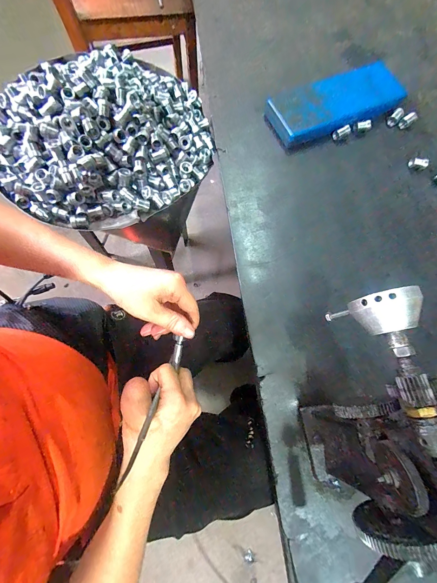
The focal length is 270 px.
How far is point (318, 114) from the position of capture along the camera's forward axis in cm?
44.9

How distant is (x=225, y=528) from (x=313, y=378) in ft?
2.434

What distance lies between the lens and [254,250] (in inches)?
16.05

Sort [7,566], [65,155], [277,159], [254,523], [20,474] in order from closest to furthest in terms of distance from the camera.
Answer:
[7,566] < [20,474] < [65,155] < [277,159] < [254,523]

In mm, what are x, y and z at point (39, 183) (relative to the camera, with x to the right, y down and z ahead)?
(-280, -169, 417)

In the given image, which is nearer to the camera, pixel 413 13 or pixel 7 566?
pixel 7 566

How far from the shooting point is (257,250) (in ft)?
1.336

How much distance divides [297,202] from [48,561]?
50.8 centimetres

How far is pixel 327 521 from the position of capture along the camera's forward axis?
311 mm

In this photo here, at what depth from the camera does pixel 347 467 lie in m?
0.315

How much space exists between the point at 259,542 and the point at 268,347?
77.2 cm

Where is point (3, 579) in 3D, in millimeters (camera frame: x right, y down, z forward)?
(-143, 192, 178)

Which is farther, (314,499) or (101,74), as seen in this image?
(101,74)

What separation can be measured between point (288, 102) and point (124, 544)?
640 millimetres

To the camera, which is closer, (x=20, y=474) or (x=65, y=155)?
(x=20, y=474)

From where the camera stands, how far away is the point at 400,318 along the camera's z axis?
20.1 centimetres

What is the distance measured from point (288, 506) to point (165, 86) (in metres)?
0.686

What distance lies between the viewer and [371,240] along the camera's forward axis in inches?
16.59

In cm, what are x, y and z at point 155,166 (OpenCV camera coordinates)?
(-10.4, -20.7, 44.1)

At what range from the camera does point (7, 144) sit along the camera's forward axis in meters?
0.423

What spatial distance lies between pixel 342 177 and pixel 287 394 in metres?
0.365

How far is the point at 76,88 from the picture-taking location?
41.0 cm

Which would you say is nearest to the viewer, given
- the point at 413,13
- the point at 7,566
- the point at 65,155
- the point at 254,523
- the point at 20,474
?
the point at 7,566
